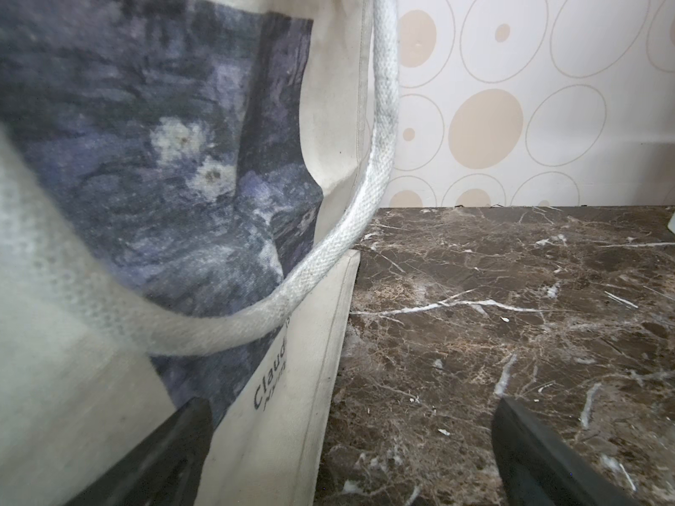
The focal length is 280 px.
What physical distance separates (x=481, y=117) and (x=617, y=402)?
1.173ft

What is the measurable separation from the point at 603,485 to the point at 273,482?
172mm

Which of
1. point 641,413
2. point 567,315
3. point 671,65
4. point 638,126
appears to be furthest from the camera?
point 638,126

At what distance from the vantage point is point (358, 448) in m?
0.187

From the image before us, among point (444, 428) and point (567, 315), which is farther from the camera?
point (567, 315)

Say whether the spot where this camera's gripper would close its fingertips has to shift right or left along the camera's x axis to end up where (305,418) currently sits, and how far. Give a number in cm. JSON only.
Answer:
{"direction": "left", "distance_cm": 2.6}

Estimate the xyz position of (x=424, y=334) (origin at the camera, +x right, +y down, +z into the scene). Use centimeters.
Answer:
(7.9, 7.0, 25.3)

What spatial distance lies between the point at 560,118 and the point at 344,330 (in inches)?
16.55

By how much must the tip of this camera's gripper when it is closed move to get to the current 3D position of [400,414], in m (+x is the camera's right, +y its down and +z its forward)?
(0.042, 0.058, 0.107)

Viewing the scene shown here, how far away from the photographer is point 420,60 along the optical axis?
38.2 cm

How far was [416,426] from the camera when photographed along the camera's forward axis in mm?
194

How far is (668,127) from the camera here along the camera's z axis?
376 millimetres

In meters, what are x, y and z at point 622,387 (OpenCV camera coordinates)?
(0.213, 0.094, 0.199)

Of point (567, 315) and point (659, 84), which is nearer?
point (567, 315)

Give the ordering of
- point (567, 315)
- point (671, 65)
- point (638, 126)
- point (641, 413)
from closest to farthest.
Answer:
point (641, 413), point (567, 315), point (671, 65), point (638, 126)

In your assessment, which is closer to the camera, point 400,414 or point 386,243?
point 400,414

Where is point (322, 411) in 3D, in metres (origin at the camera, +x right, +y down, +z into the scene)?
(-0.011, 0.108, 0.207)

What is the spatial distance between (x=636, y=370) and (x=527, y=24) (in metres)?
0.380

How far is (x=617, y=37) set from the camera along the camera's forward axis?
0.337 m

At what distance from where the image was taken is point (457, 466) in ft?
0.566

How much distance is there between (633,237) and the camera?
33.6cm

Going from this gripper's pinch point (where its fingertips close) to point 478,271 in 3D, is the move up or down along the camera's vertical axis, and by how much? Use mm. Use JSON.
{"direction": "up", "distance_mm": 32}

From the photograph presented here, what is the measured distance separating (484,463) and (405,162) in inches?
15.18

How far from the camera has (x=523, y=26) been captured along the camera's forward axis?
1.135 feet

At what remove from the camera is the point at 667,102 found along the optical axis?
1.188 ft

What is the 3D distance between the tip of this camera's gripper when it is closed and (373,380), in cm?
14.0

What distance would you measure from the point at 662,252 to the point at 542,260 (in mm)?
140
